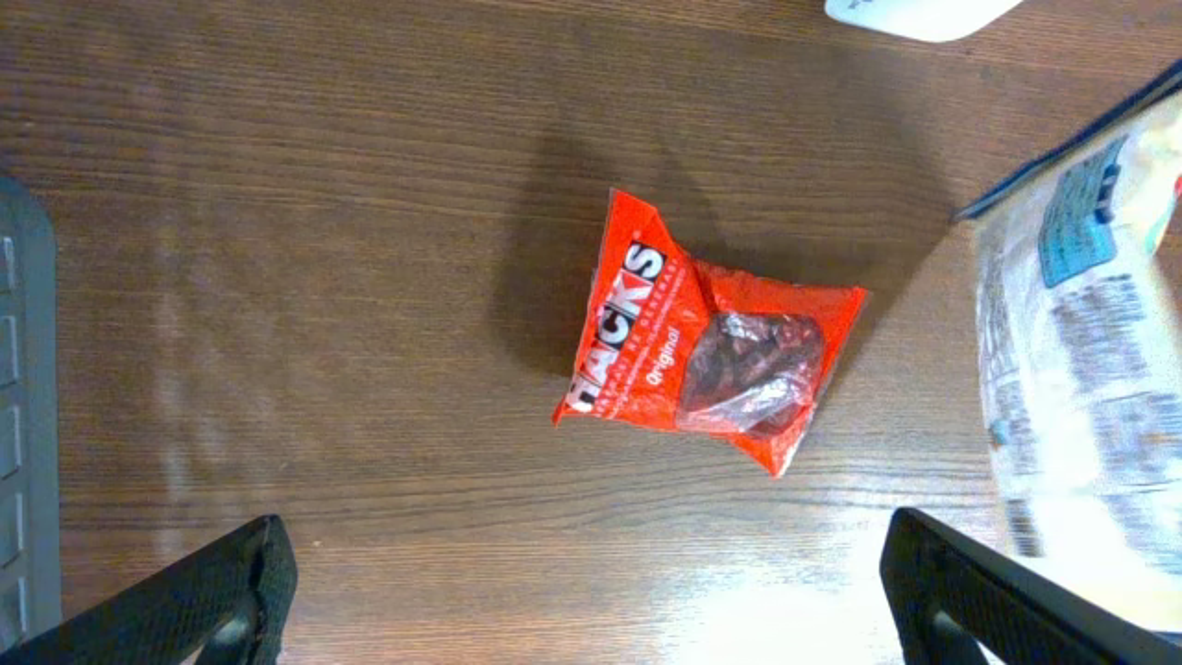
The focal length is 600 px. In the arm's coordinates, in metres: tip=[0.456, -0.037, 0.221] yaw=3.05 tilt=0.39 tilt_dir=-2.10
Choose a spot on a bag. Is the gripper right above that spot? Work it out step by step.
Bag: pixel (711, 342)
Going straight down, the gripper lands at: (516, 353)
Offset right in the image ≈ 0.097 m
Offset up in the image ≈ 0.009 m
Image right, in the arm's axes = (cos(yaw), sin(yaw)) = (cos(3.05), sin(3.05)) = (-0.996, 0.091)
Image up, in the arm's axes = (-sin(yaw), cos(yaw)) = (-0.091, -0.996)
Move = offset right × image right + offset up × image up = 0.097 × (-0.996, 0.091) + 0.009 × (-0.091, -0.996) = (-0.097, 0.000) m
Target = tip + move = (0.456, -0.037) + (-0.097, 0.000) = (0.359, -0.037) m
Length of the move = √((-0.097)² + 0.000²) = 0.097 m
Lined up (within 0.02 m)? 0.097 ≥ 0.02, so no
